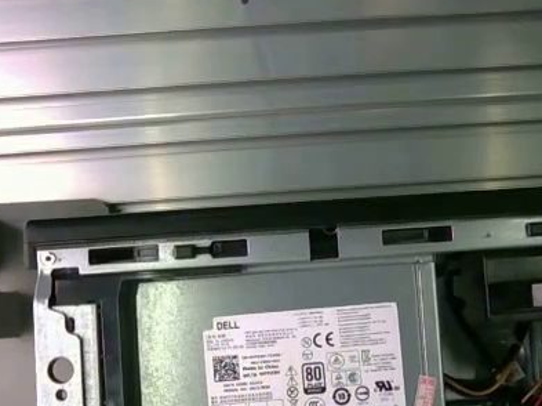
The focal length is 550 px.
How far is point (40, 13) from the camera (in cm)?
38.2
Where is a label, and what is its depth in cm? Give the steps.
Location: (316, 362)
Edge pixels: (206, 372), (401, 355)
Apparent size = √((401 − 206)² + (372 − 355)²) = 196 px
Real size ≈ 7.7 cm
Depth = focal length × real size ÷ apparent size = 550 × 7.7 ÷ 196 = 21.6 cm
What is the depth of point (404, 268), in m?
0.217
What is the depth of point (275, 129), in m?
0.381
